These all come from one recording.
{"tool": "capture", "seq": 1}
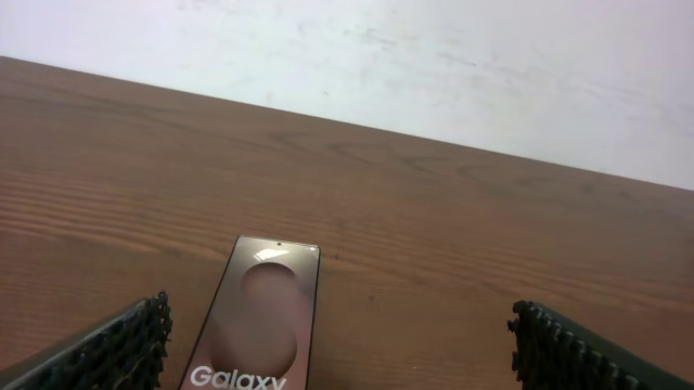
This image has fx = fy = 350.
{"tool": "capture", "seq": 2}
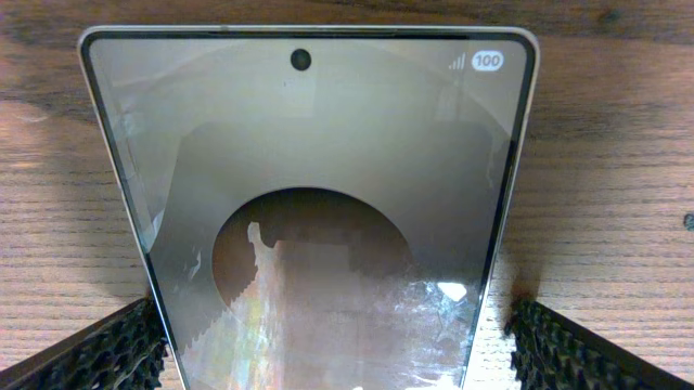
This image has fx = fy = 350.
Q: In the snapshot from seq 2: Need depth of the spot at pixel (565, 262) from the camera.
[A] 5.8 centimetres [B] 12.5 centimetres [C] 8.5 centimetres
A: [C] 8.5 centimetres
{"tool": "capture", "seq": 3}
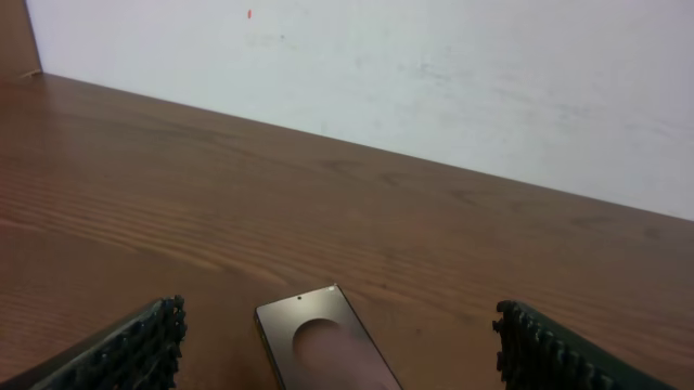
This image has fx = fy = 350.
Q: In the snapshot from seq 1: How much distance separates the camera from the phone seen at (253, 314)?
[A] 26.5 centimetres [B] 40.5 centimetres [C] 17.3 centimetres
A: [A] 26.5 centimetres
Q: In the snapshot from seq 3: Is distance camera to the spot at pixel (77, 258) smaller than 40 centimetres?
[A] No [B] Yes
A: [B] Yes
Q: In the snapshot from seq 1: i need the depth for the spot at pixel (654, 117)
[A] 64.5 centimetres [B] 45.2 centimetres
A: [A] 64.5 centimetres
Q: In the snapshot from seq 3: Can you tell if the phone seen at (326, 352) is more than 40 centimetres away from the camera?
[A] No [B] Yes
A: [A] No
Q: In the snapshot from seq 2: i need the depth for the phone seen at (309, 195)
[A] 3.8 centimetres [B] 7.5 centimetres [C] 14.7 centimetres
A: [B] 7.5 centimetres
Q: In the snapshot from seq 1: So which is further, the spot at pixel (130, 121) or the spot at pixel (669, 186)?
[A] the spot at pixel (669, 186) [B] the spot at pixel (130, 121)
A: [A] the spot at pixel (669, 186)
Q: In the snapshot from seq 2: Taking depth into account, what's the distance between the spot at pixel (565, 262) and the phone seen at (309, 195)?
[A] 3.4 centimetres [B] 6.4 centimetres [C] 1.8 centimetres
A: [B] 6.4 centimetres
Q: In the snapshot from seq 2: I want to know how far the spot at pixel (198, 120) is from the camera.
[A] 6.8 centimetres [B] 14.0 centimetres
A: [A] 6.8 centimetres
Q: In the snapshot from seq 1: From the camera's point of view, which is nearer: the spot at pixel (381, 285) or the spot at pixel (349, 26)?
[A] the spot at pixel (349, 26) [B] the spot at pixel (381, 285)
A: [B] the spot at pixel (381, 285)
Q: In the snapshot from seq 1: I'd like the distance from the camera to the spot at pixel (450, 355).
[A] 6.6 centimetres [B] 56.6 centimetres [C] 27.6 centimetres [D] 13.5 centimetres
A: [C] 27.6 centimetres
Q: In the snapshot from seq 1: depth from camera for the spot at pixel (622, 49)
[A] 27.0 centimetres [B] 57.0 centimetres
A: [B] 57.0 centimetres
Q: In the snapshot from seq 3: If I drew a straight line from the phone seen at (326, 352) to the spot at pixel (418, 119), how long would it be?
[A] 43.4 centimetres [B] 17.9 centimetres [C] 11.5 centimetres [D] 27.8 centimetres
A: [A] 43.4 centimetres
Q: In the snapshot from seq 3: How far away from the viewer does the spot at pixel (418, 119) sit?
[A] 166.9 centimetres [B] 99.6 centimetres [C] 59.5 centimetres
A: [C] 59.5 centimetres
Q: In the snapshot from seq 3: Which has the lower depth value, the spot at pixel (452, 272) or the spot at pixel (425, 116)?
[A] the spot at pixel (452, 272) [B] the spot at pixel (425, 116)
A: [A] the spot at pixel (452, 272)
